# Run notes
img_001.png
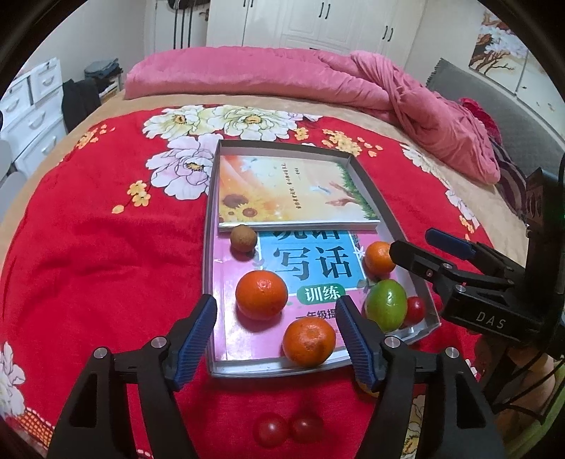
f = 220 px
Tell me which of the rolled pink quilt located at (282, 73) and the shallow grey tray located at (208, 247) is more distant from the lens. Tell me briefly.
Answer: I'd go with the rolled pink quilt.
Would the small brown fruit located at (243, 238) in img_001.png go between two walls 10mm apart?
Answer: no
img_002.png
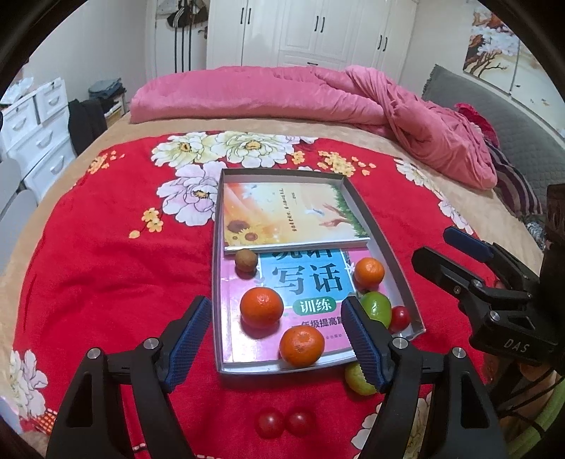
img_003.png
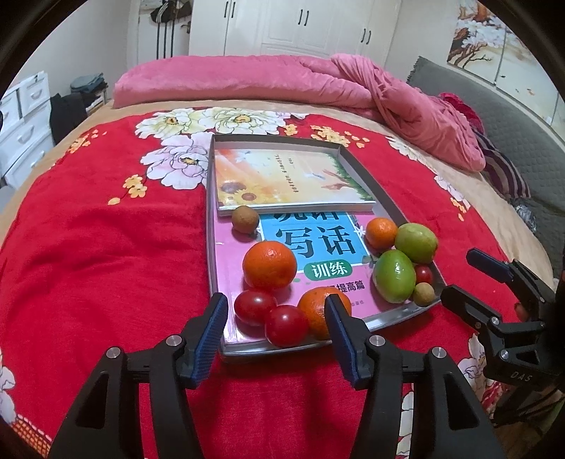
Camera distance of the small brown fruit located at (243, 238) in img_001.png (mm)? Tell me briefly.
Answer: That's 202mm.
